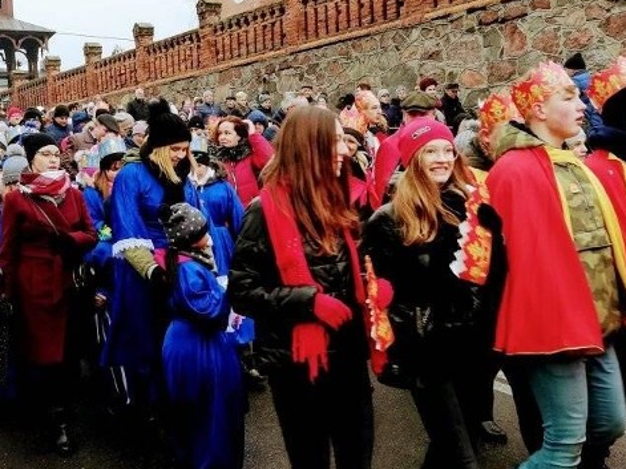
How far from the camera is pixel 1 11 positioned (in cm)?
5791

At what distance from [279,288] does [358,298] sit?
336 millimetres

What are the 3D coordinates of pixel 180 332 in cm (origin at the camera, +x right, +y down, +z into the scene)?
(-77, 57, 468)

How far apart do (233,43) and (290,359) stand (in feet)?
60.4

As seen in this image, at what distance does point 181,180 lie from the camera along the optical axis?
17.2 feet

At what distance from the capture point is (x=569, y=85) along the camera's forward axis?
353 centimetres

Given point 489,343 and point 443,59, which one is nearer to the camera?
point 489,343

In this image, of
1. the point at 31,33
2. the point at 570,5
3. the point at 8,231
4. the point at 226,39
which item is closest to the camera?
the point at 8,231

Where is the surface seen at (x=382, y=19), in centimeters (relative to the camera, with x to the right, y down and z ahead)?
(133, -421, 1638)

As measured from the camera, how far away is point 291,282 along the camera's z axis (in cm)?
304

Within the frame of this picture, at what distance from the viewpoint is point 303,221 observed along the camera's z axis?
312cm

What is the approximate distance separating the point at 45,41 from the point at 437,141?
2041 inches

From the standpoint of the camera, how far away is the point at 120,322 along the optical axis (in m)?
5.39

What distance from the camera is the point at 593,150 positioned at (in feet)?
12.6

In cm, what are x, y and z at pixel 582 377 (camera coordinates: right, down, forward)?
(106, 57, 331)

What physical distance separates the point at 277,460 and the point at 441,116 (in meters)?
7.14

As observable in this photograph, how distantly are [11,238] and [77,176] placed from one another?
2520 mm

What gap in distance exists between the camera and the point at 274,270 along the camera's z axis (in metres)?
3.13

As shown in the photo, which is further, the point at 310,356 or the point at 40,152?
the point at 40,152

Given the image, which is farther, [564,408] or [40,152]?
[40,152]

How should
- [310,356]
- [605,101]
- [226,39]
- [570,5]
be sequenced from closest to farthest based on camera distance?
[310,356]
[605,101]
[570,5]
[226,39]

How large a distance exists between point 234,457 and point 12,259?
6.77 ft

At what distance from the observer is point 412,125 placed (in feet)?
11.8
